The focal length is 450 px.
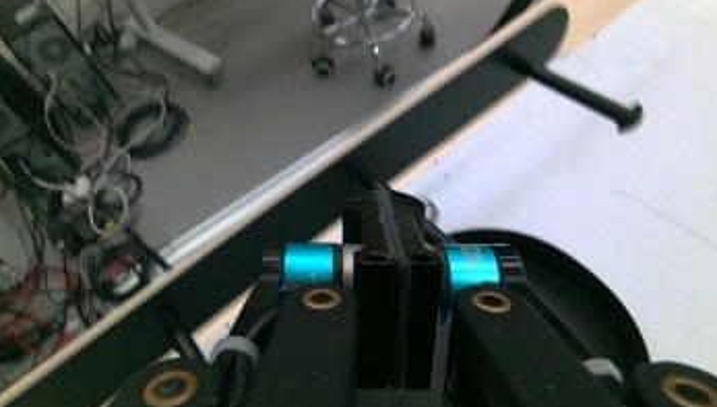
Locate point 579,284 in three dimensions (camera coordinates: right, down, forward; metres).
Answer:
(0.133, 0.049, 0.277)

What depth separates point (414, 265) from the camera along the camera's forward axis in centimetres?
8.1

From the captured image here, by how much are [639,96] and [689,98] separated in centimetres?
3.5

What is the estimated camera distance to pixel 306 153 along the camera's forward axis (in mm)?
1282

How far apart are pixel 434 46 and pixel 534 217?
1.178 m

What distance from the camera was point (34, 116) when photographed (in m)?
1.216

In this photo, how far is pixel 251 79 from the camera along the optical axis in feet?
4.831

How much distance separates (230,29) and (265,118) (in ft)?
1.634

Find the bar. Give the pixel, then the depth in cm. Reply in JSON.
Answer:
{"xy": [370, 178], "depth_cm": 13.3}

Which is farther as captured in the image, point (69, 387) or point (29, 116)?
point (29, 116)

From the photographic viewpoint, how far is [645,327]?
0.276m

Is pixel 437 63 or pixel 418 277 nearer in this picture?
pixel 418 277

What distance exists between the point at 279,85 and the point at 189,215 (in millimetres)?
515

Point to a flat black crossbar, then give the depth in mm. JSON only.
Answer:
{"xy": [478, 83], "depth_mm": 145}

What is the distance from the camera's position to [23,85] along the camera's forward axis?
125.9 cm

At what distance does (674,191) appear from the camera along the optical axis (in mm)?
322

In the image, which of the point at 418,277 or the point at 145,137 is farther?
the point at 145,137

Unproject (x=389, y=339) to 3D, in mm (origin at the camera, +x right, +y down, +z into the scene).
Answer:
(6, 25, 84)

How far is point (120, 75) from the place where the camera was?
1585 millimetres

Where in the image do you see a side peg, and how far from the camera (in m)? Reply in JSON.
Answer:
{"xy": [587, 98], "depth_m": 0.133}
